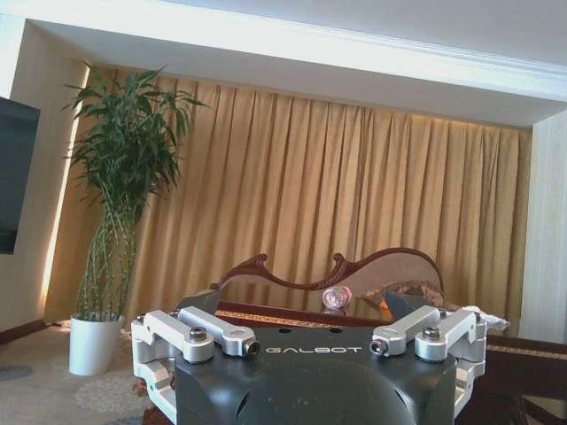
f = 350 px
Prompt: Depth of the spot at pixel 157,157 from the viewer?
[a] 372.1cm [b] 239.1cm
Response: [b]

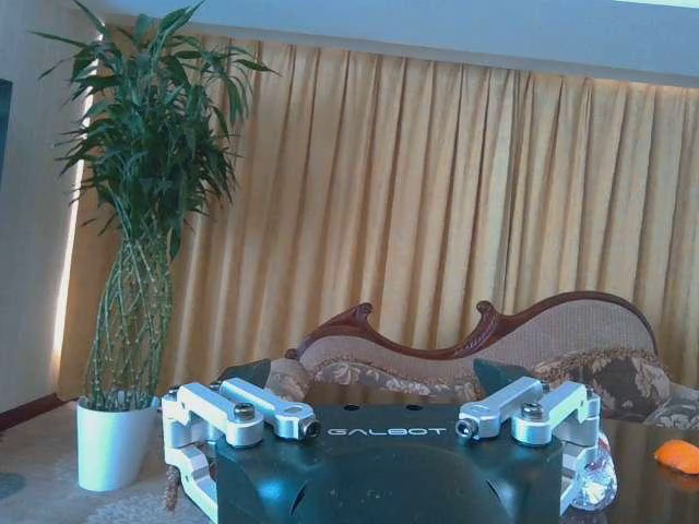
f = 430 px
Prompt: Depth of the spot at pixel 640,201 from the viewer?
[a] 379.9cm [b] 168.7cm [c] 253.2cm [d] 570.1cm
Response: [c]

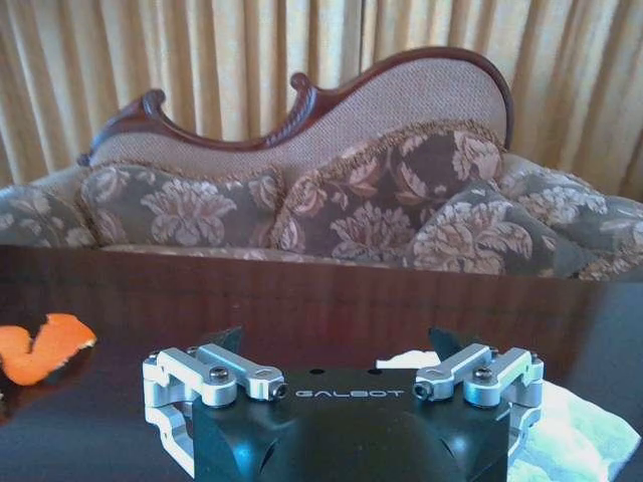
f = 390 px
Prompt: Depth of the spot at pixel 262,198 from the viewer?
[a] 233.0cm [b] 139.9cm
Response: [b]

